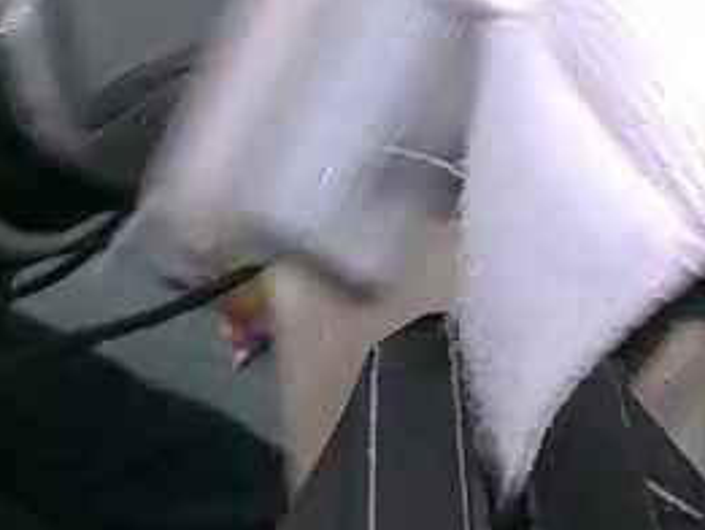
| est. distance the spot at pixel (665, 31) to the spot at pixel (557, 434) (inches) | 1 |
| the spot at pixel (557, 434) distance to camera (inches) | 3 |
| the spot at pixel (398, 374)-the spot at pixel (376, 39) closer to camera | spot at pixel (398, 374) |
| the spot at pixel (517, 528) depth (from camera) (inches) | 3 |
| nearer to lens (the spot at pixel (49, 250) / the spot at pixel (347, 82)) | spot at pixel (347, 82) |
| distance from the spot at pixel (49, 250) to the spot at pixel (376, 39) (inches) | 8 |
